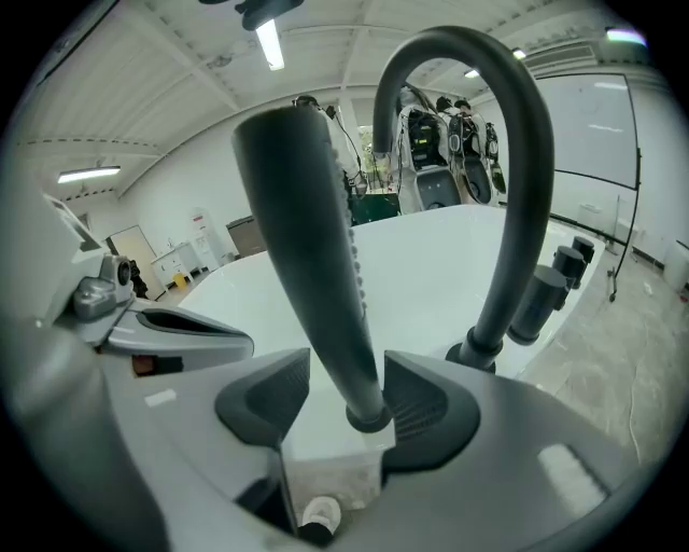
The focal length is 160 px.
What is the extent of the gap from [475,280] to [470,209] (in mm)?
378

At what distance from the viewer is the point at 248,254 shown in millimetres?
2567

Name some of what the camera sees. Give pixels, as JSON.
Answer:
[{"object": "curved spout", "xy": [520, 162]}]

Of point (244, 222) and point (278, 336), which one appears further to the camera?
point (244, 222)

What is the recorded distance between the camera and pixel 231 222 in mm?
2241

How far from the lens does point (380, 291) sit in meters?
0.780

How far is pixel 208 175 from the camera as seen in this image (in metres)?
2.188

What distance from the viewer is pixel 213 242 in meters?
2.625

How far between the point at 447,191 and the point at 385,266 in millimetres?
714

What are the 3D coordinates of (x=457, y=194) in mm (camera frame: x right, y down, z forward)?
(744, -526, 919)

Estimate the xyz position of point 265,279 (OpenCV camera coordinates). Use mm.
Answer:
(-363, 33, 680)

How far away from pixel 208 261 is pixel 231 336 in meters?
3.702

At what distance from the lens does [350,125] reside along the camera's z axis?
2.366m

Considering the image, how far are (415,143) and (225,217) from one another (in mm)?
3255

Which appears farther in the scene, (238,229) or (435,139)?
(238,229)

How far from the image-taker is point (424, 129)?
0.740 m

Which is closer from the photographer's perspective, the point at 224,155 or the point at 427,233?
the point at 427,233

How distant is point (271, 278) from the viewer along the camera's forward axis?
2.243ft
